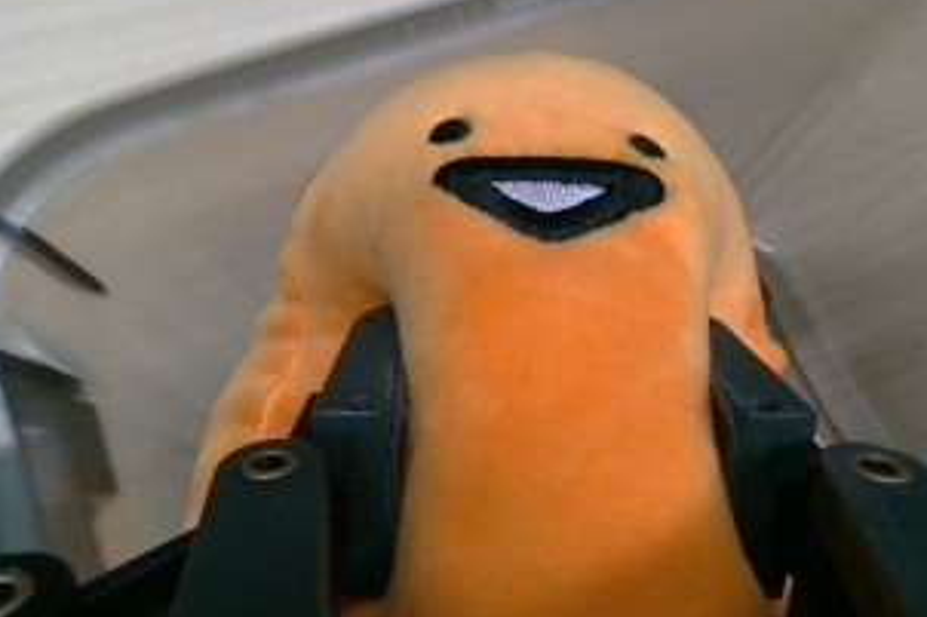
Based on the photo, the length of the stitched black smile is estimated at 0.028 m.
